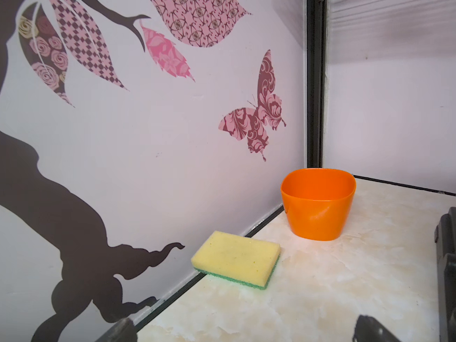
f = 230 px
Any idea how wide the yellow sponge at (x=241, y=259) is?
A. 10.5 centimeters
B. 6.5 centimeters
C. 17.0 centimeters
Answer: B
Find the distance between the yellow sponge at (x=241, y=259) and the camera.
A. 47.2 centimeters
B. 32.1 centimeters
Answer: B
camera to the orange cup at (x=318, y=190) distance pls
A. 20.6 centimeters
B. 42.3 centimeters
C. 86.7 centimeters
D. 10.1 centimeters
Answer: B
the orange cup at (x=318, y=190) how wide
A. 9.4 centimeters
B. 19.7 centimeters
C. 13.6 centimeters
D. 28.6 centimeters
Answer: A
